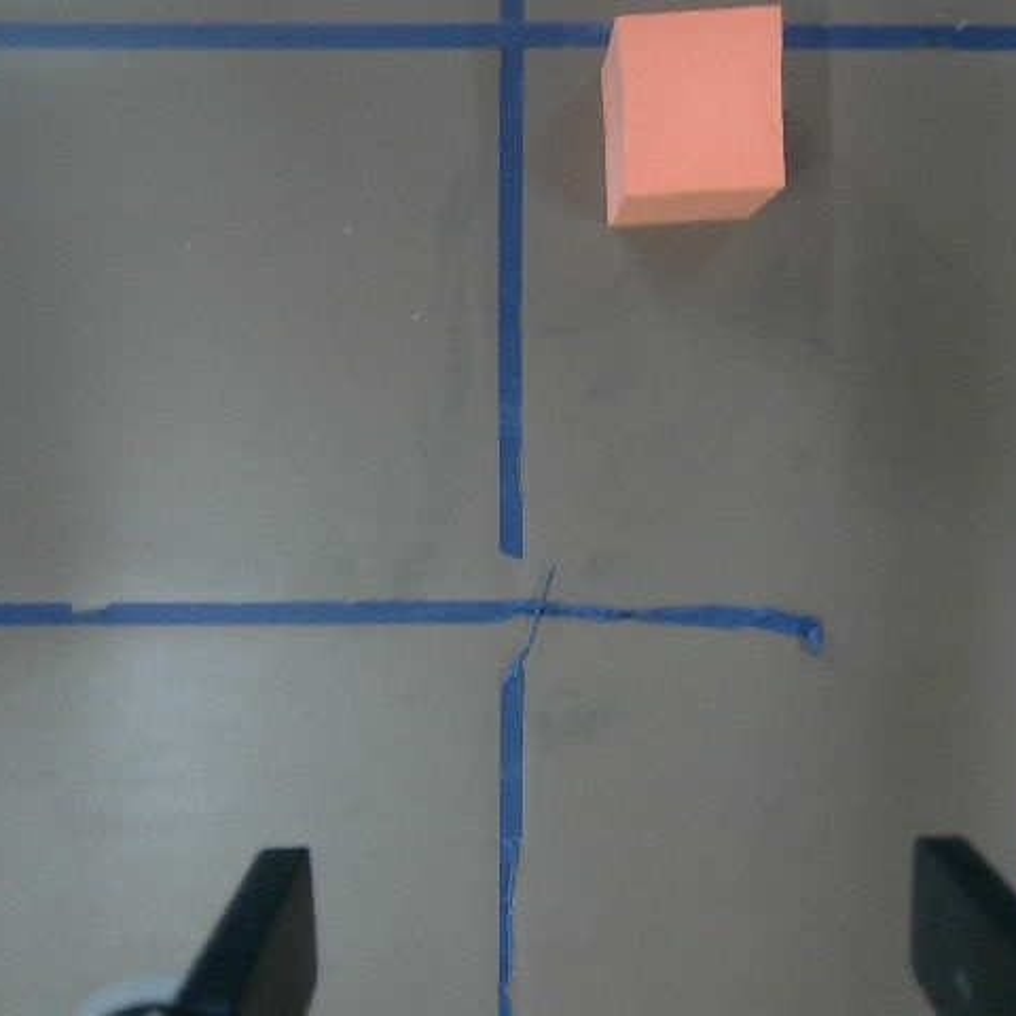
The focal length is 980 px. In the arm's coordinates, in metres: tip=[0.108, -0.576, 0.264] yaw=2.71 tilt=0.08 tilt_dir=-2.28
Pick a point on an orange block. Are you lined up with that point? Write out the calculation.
Orange block: at (691, 79)
Going straight down, the gripper lands at: (554, 626)
Error right in the picture: about 0.051 m
Error up in the picture: about 0.204 m
Picture right, in the arm's axes = (cos(yaw), sin(yaw)) = (cos(2.71), sin(2.71)) = (-0.908, 0.418)
Picture up, in the arm's axes = (-sin(yaw), cos(yaw)) = (-0.418, -0.908)
Move = error right * picture right + error up * picture up = 0.051 * (-0.908, 0.418) + 0.204 * (-0.418, -0.908) = (-0.132, -0.164) m
Goal = tip + move = (0.108, -0.576) + (-0.132, -0.164) = (-0.024, -0.740) m
Length of the move = sqrt((-0.132)^2 + (-0.164)^2) = 0.211 m
Lined up (within 0.02 m)? 0.211 >= 0.02, so no
